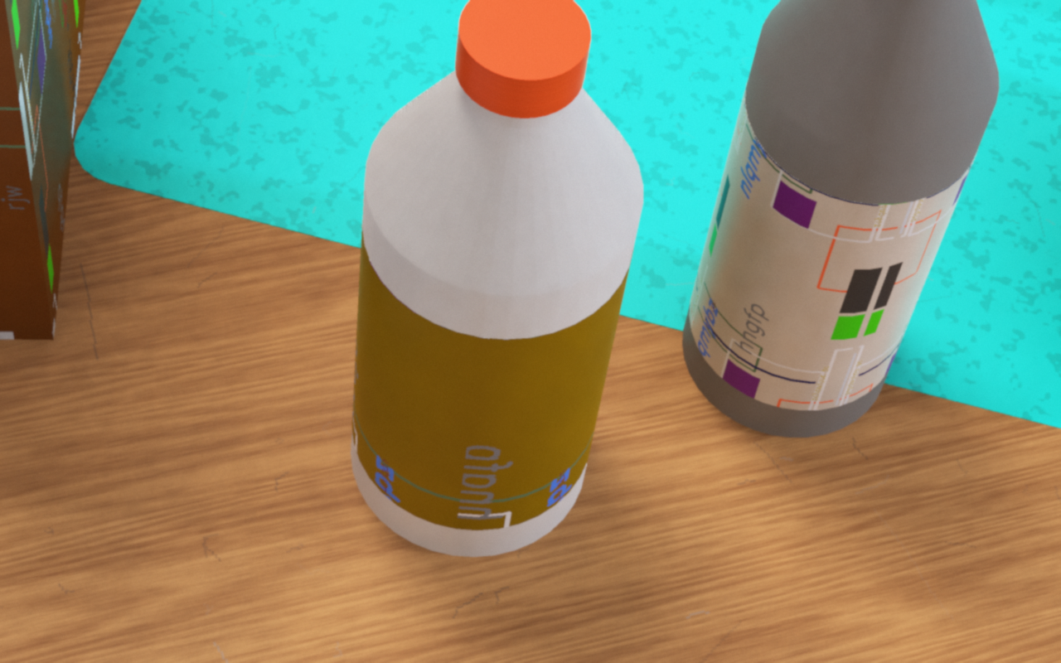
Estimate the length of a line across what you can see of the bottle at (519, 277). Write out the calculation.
Real size ≈ 6.7 cm
Edges: (360, 268), (625, 284)
Size in pixels = sqrt((625 - 360)^2 + (284 - 268)^2) = 265 px
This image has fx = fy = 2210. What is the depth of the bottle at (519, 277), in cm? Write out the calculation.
Distance from the camera = focal length * real size / size in pixels = 2210 * 6.7 / 265 = 55.9 cm
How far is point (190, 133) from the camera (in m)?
0.702
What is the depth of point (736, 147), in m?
0.592
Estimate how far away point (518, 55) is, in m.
0.492
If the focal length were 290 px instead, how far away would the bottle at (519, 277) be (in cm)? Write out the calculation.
Distance from the camera = focal length * real size / size in pixels = 290 * 6.7 / 265 = 7.3 cm
